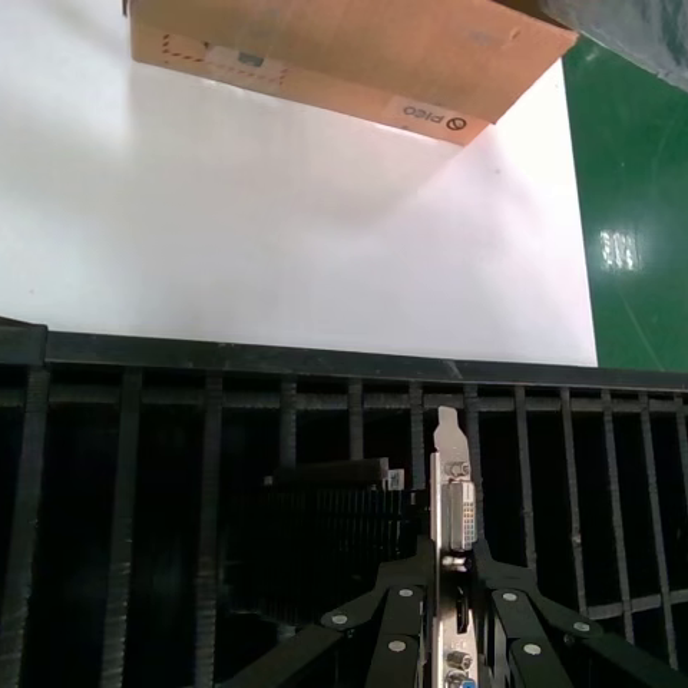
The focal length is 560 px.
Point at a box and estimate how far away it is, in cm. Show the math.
Pixel: (435, 68)
Edges: (185, 72), (542, 72)
Apparent span = 542 − 185 = 357 px
Actual span ≈ 28.4 cm
Depth = focal length × actual span ÷ apparent span = 560 × 28.4 ÷ 357 = 44.5 cm
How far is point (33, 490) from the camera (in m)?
0.24
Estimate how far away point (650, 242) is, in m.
1.75
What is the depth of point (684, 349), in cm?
172.9
